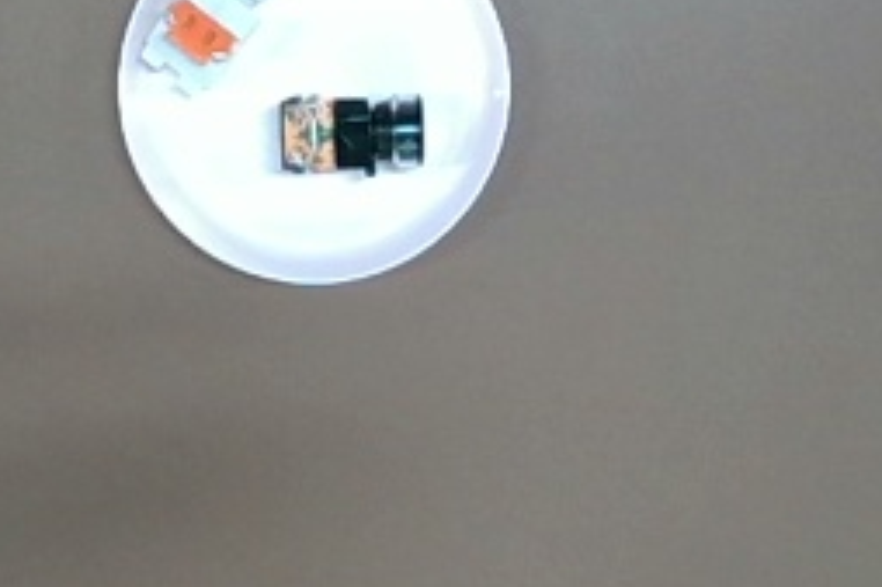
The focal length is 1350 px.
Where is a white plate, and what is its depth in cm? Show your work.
Location: (376, 12)
Edges: (119, 88), (508, 88)
Apparent size = 508 - 119 = 389 px
Physical size: about 18.3 cm
Distance from the camera = focal length * physical size / apparent size = 1350 * 18.3 / 389 = 63.5 cm
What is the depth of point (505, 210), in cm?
65.1
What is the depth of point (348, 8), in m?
0.642
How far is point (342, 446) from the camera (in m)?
0.660
